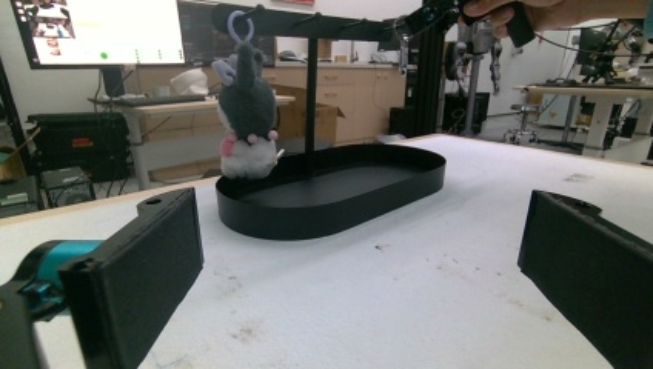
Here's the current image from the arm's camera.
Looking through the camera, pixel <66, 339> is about 17.0cm away.
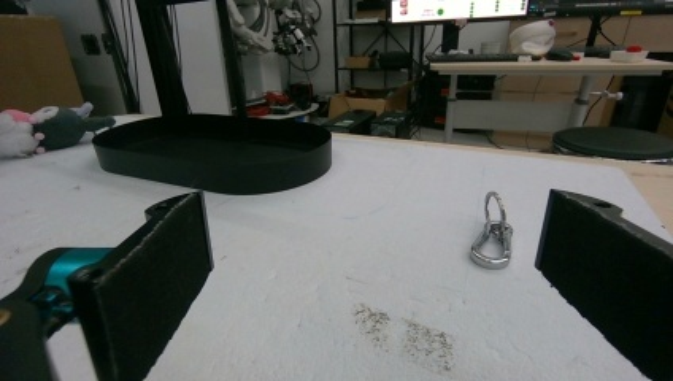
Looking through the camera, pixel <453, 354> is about 15.7cm away.
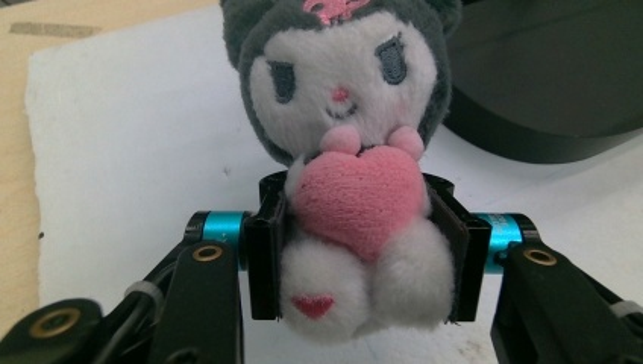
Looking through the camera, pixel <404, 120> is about 7.1cm away.
